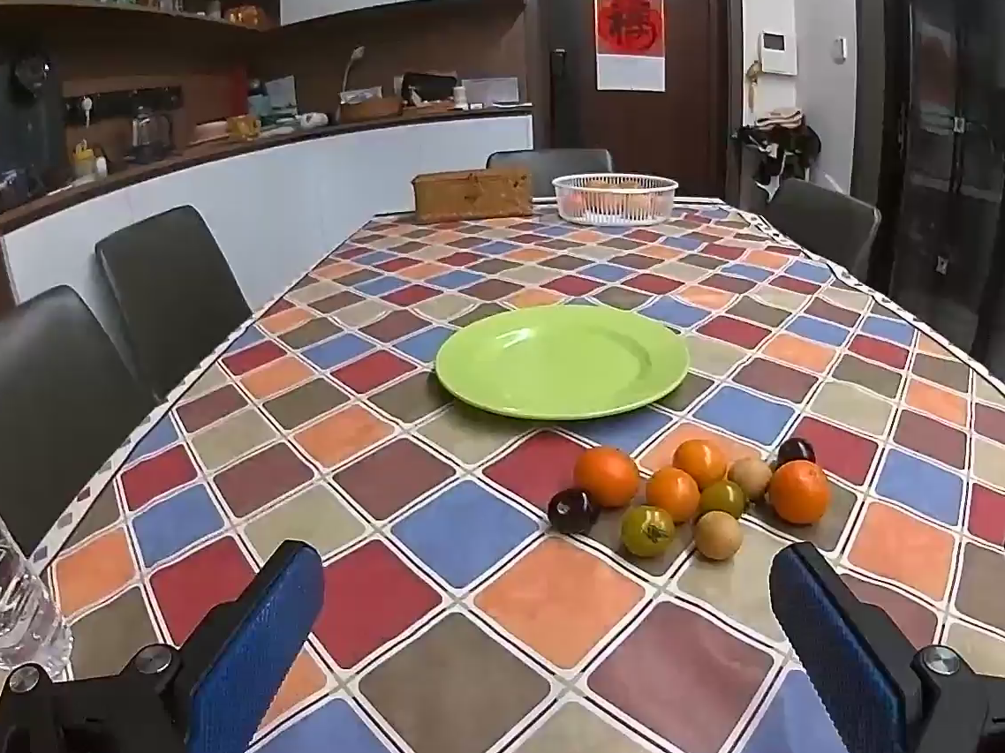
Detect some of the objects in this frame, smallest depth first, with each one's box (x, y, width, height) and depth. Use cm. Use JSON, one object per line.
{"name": "green fruit", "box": [620, 504, 56, 54], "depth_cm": 28.1}
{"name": "orange fruit", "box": [767, 460, 63, 66], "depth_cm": 29.1}
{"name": "green fruit", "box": [699, 480, 48, 38], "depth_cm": 30.0}
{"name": "dark purple fruit", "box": [548, 487, 51, 46], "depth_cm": 30.1}
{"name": "orange fruit", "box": [646, 466, 54, 58], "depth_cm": 30.4}
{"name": "orange fruit", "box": [573, 446, 67, 62], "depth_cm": 31.2}
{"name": "orange fruit", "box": [673, 439, 55, 50], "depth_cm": 33.0}
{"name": "dark purple fruit", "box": [775, 437, 41, 31], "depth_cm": 34.0}
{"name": "green plate", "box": [435, 305, 254, 115], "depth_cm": 49.2}
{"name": "black chair", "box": [765, 178, 116, 99], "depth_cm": 81.0}
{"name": "black chair", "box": [95, 206, 157, 193], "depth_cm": 96.6}
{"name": "white plastic basket", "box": [553, 173, 125, 54], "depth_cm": 101.1}
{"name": "brown woven box", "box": [412, 166, 121, 56], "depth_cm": 110.1}
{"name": "black chair", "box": [487, 148, 127, 49], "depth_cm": 143.7}

